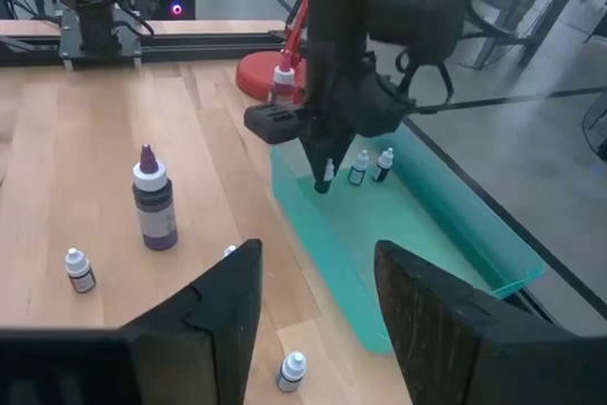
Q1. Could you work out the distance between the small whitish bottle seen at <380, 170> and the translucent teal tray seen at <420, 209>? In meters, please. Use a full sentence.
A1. Between the small whitish bottle seen at <380, 170> and the translucent teal tray seen at <420, 209>, the distance is 0.072 meters.

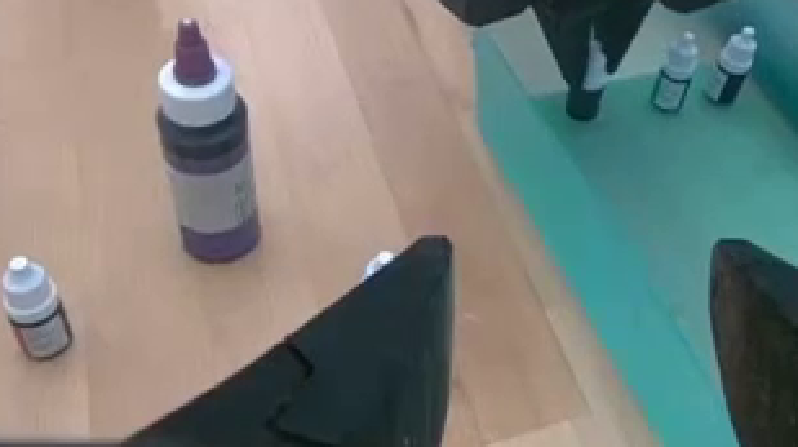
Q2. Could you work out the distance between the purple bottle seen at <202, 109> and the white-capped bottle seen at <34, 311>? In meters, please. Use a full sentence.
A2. Between the purple bottle seen at <202, 109> and the white-capped bottle seen at <34, 311>, the distance is 0.097 meters.

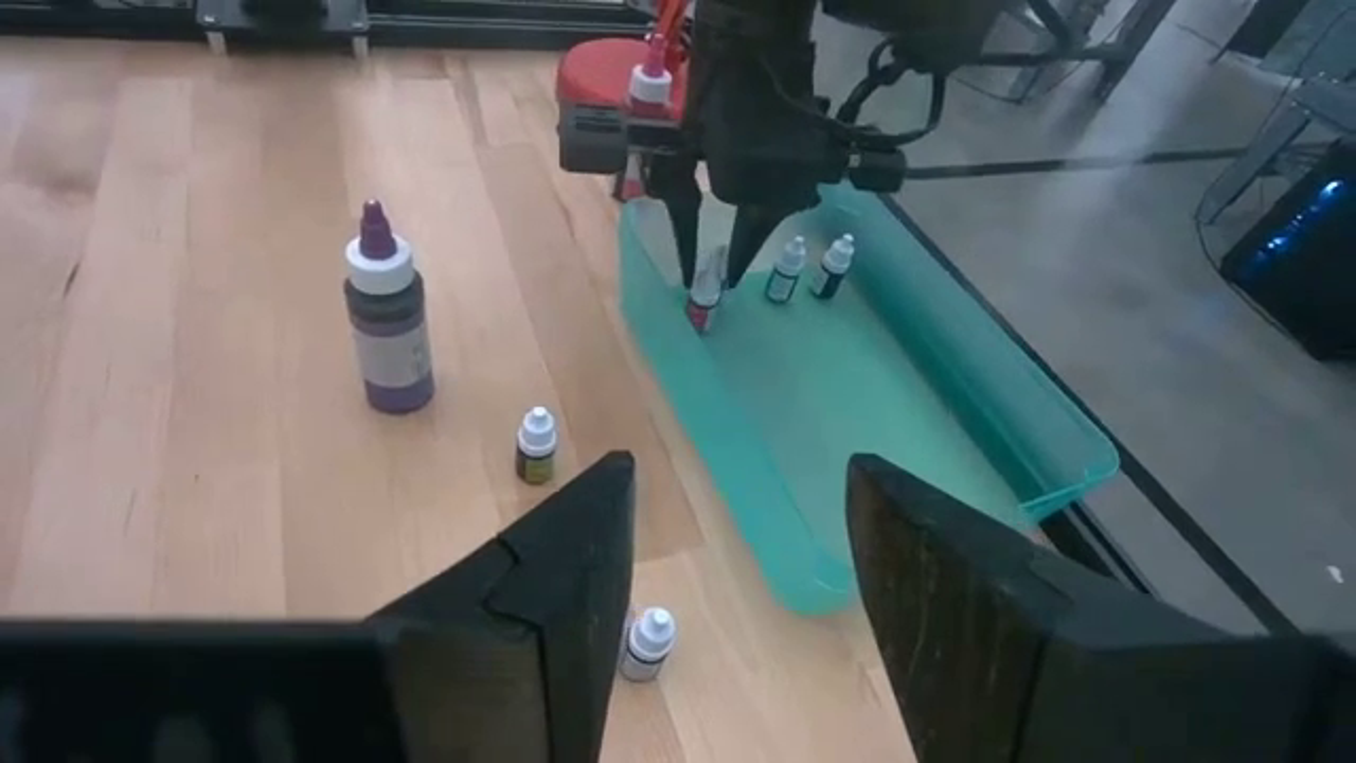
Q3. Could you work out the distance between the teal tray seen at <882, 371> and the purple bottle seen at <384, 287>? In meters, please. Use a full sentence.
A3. Between the teal tray seen at <882, 371> and the purple bottle seen at <384, 287>, the distance is 0.306 meters.

